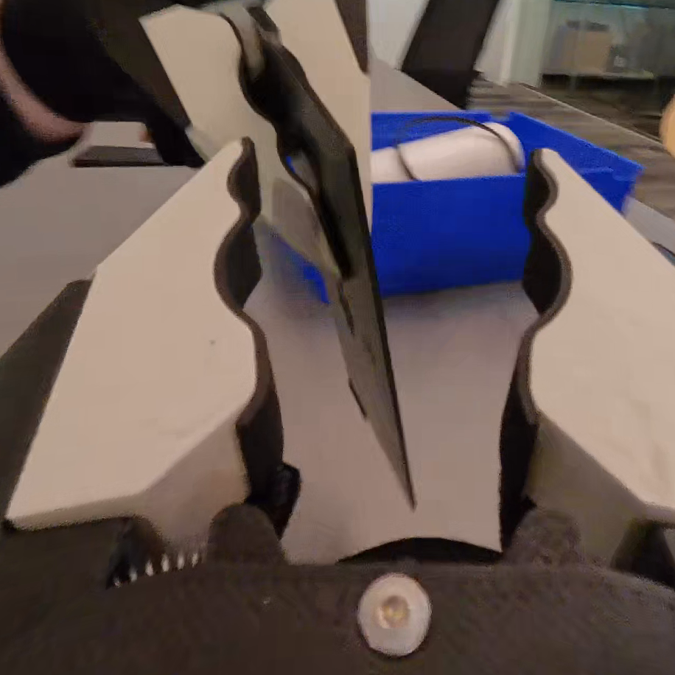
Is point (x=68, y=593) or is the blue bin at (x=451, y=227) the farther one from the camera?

the blue bin at (x=451, y=227)

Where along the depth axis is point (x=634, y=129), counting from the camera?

~371.2 centimeters

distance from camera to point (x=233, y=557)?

~6.4 centimeters

